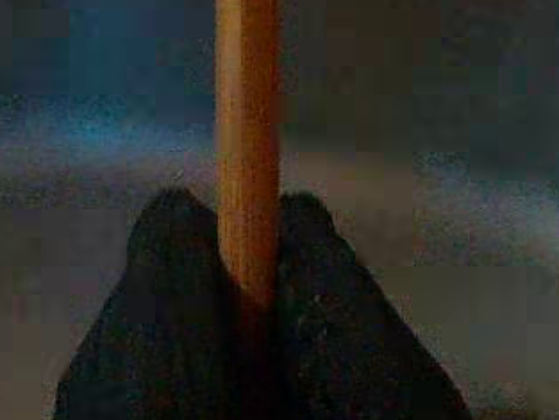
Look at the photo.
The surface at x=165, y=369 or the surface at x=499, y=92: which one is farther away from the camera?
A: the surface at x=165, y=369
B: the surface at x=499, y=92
B: the surface at x=499, y=92
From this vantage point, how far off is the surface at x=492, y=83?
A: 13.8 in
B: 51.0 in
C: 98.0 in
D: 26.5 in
A: 13.8 in
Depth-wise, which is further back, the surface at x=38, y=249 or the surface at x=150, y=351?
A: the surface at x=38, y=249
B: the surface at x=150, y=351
A: the surface at x=38, y=249
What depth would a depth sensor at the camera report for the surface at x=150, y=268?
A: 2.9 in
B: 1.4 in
A: 2.9 in
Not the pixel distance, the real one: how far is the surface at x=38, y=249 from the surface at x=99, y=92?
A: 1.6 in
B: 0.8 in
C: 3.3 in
C: 3.3 in
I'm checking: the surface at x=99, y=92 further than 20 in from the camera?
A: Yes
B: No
B: No
